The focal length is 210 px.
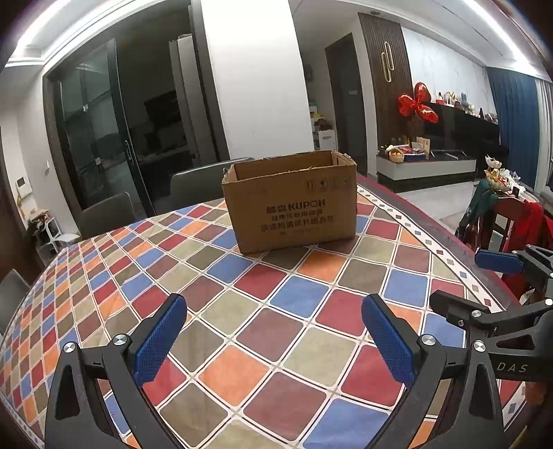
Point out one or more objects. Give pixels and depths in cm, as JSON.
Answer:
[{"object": "coloured checked cloth", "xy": [242, 311], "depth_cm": 29.9}, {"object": "open brown cardboard box", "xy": [290, 204], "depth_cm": 35.7}]

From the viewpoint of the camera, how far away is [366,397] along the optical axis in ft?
0.53

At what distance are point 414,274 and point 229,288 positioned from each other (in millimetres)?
312

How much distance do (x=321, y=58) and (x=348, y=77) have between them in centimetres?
82.0

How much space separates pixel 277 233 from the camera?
38.9cm

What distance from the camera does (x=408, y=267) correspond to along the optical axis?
30.7cm

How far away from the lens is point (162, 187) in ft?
5.43

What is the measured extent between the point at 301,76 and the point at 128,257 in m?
1.42

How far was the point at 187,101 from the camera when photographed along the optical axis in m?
1.28

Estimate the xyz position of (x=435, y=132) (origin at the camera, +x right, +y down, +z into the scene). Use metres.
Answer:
(2.220, -1.414, 2.027)

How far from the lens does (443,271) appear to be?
277mm

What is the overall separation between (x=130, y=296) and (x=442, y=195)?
9.448ft

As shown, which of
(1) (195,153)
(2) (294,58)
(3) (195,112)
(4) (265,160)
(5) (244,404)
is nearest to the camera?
(5) (244,404)

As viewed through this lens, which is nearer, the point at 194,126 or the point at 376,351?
the point at 376,351

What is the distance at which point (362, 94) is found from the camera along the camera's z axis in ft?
7.21

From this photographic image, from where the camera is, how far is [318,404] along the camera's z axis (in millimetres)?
167

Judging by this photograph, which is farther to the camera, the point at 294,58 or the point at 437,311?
the point at 294,58

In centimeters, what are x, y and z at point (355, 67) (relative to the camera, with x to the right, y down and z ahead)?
(109.0, -223.9, 202.4)
